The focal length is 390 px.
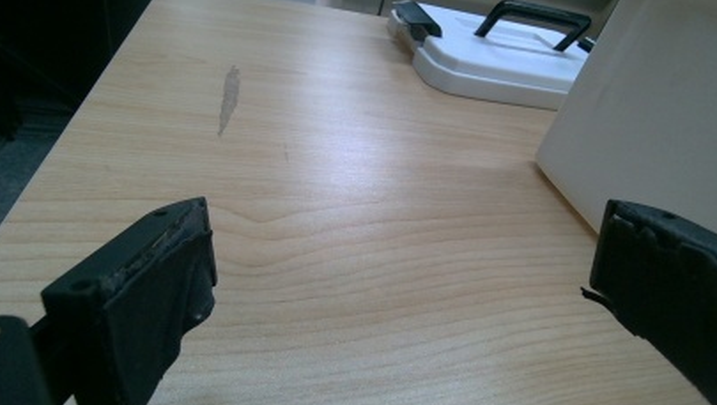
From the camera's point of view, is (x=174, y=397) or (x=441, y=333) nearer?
(x=174, y=397)

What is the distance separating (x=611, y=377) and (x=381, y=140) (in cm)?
16.2

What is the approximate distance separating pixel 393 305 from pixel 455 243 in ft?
0.167

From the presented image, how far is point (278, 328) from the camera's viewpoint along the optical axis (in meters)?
0.127

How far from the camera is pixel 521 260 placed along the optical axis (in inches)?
7.01

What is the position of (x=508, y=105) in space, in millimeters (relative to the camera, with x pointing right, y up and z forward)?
(129, 84, 328)

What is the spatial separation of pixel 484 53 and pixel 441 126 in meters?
0.111

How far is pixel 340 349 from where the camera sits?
12.6cm

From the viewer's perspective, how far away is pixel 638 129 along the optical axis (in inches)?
7.02

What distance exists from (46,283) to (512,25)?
0.484 metres

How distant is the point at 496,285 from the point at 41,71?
46.98 inches

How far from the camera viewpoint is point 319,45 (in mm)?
339

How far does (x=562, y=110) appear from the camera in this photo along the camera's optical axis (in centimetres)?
22.2

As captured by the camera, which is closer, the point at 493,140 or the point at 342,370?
the point at 342,370

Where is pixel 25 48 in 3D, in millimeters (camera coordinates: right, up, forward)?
(-786, 364, 915)

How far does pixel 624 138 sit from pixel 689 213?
4.6 centimetres

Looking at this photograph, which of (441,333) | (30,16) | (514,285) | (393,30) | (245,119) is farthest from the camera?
(30,16)

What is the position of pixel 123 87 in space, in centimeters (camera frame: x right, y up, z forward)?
(-13.4, 6.5, 21.9)

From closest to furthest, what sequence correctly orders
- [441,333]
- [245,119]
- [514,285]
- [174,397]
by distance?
[174,397], [441,333], [514,285], [245,119]

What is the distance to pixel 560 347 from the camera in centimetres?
14.5

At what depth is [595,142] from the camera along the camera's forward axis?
20.0cm

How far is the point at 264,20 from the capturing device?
1.174ft

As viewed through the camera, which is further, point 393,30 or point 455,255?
point 393,30
